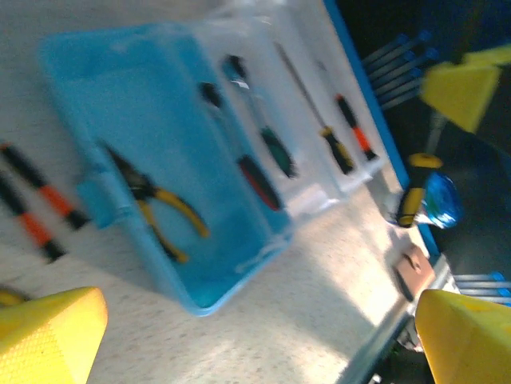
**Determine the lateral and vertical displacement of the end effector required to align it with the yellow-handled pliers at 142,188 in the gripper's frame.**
12.2 cm left, 7.0 cm down.

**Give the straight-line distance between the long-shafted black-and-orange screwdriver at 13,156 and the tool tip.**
Around 27.9 cm.

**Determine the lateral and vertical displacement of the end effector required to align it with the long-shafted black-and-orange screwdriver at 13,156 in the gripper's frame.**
21.4 cm left, 2.1 cm down.

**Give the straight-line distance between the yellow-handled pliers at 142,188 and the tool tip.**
Around 26.0 cm.

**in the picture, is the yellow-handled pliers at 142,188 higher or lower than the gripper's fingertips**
Higher.

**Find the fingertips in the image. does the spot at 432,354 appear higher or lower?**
Lower.

